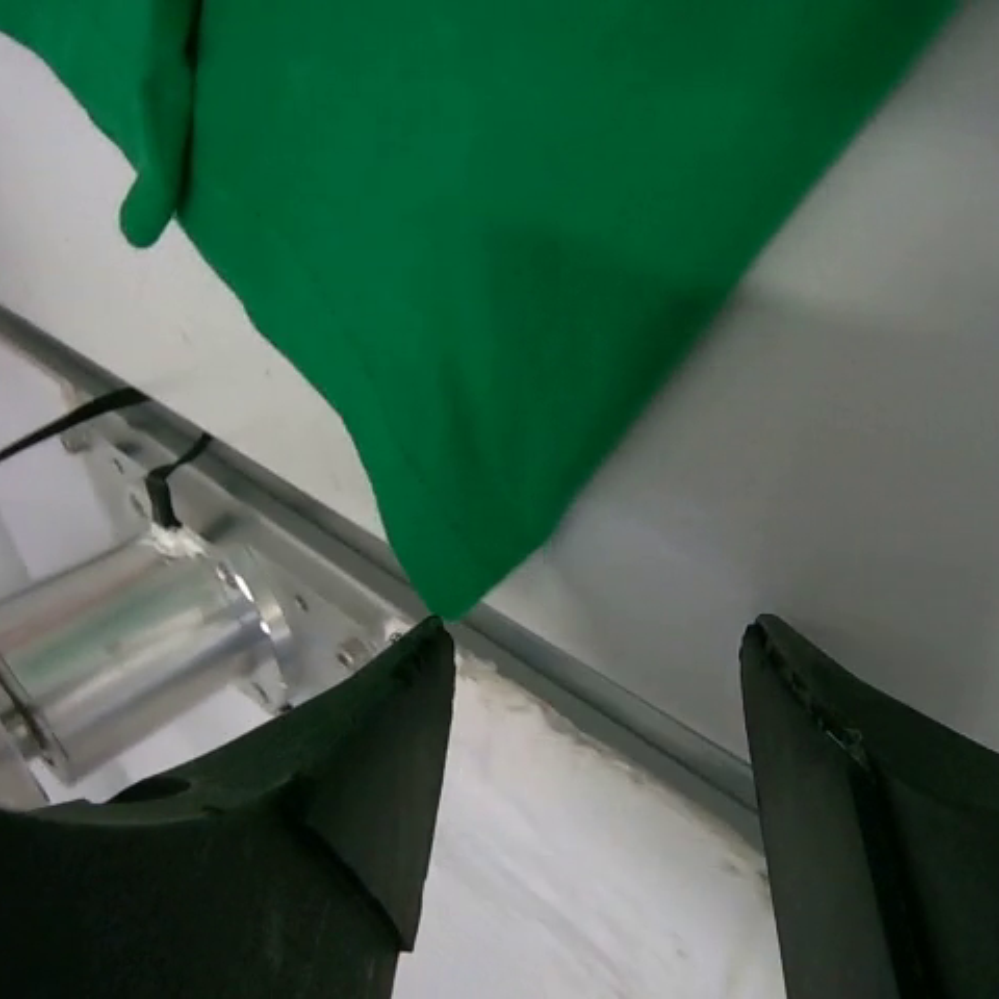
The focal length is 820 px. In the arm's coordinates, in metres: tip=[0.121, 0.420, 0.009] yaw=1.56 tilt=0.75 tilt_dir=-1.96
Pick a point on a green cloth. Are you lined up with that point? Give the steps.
Green cloth: at (483, 213)
Going straight down, the gripper lands at: (660, 578)
Gap right in the image ≈ -0.039 m
Gap up in the image ≈ 0.065 m
Image right, in the arm's axes = (cos(yaw), sin(yaw)) = (cos(1.56), sin(1.56)) = (0.011, 1.000)
Image up, in the arm's axes = (-sin(yaw), cos(yaw)) = (-1.000, 0.011)
Move = gap right · image right + gap up · image up = -0.039 · (0.011, 1.000) + 0.065 · (-1.000, 0.011) = (-0.065, -0.038) m
Target = tip + move = (0.121, 0.420) + (-0.065, -0.038) = (0.056, 0.382) m
Distance to move = √((-0.065)² + (-0.038)²) = 0.075 m
Lined up (within 0.02 m)? 0.075 ≥ 0.02, so no
